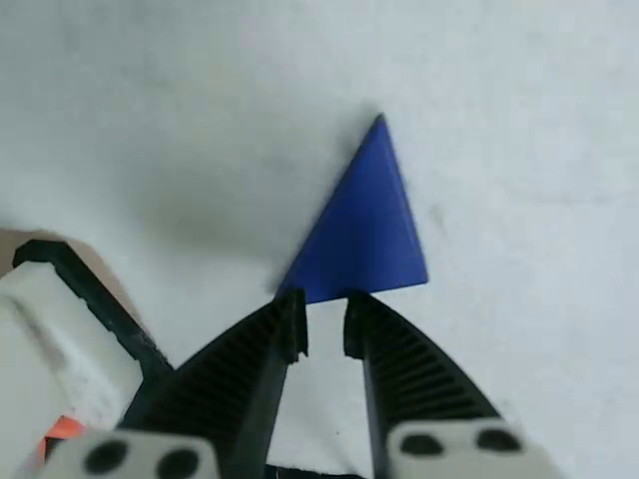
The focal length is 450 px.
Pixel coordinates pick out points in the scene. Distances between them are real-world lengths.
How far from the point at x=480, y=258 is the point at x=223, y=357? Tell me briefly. That's roughly 8.1 centimeters.
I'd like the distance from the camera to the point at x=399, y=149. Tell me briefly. 12.2 centimeters, roughly.
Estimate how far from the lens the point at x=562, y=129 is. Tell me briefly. It's about 11.6 centimeters away.
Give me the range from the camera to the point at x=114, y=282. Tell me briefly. The depth is 15.5 centimeters.
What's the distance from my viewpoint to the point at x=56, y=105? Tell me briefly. Depth: 12.5 centimeters.
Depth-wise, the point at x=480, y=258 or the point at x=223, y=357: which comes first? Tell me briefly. I'd say the point at x=223, y=357.
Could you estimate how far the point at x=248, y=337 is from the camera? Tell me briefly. Close to 10.7 centimeters.
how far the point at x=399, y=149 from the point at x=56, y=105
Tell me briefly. Roughly 9.5 centimeters.
